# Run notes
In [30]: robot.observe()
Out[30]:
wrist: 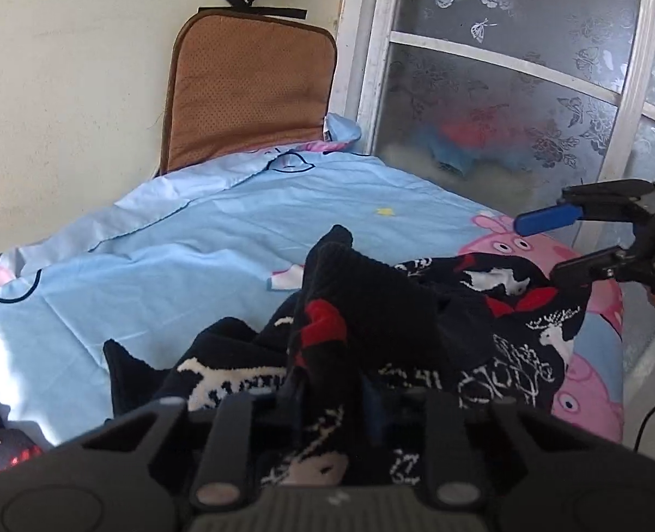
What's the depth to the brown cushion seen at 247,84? 20.8 inches.
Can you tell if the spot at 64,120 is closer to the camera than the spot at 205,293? No.
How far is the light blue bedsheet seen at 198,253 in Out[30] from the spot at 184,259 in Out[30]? 0.5 inches.
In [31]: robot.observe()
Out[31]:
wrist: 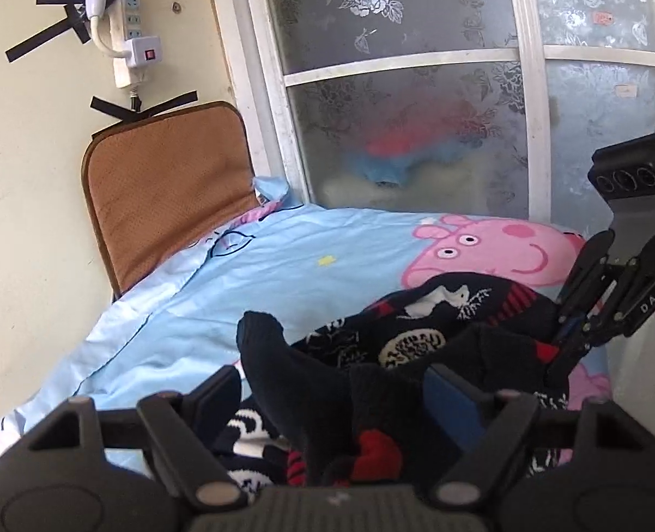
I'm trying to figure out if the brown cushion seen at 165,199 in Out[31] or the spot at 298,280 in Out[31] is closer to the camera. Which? The spot at 298,280 in Out[31].
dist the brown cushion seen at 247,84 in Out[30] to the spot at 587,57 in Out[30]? 20.5 inches.
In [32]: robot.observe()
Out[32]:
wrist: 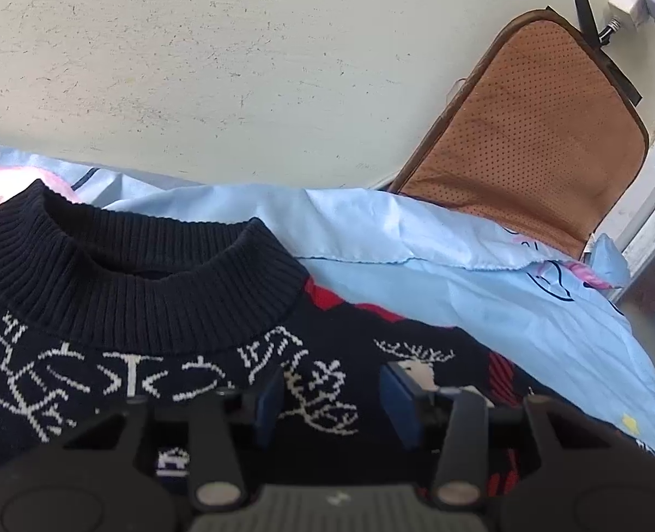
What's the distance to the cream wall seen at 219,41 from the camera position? 9.4 inches.
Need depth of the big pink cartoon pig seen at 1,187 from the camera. 7.4 inches.
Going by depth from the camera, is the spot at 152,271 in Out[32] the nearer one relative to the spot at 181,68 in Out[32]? Yes.
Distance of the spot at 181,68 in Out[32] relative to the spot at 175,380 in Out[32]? 8.2 inches.
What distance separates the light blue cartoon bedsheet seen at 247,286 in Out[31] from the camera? 19.4 inches.
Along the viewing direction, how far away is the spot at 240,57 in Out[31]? 25.9 inches.
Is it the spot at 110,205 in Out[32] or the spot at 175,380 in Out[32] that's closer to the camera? The spot at 175,380 in Out[32].
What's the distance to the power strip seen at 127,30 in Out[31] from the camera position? 18.6 inches.
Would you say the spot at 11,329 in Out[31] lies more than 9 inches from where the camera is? Yes.
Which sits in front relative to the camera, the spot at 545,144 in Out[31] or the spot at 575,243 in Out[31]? The spot at 575,243 in Out[31].
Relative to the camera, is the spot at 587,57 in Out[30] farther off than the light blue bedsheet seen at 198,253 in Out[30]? Yes.
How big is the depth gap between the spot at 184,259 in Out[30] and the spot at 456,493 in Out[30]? 11.8 inches.
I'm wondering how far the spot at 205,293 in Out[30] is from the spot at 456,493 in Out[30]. 11.5 inches.
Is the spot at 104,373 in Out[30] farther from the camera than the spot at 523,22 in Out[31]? No.
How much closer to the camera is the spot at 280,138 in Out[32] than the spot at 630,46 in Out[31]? 3.5 inches.
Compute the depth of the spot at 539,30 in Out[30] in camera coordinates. 19.9 inches.
